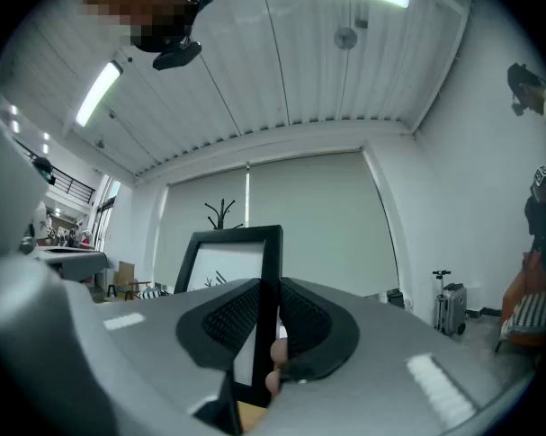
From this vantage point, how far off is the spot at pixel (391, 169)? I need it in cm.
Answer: Roughly 127.1 cm.
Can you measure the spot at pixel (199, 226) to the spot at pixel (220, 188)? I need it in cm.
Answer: 65.5 cm or so.
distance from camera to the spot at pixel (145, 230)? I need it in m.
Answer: Roughly 1.778 m.
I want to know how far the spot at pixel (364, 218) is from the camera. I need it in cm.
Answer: Approximately 139.3 cm.
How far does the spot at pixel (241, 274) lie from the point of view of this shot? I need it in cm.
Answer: 11.8 cm.
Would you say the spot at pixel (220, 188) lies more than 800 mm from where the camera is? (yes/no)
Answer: Yes
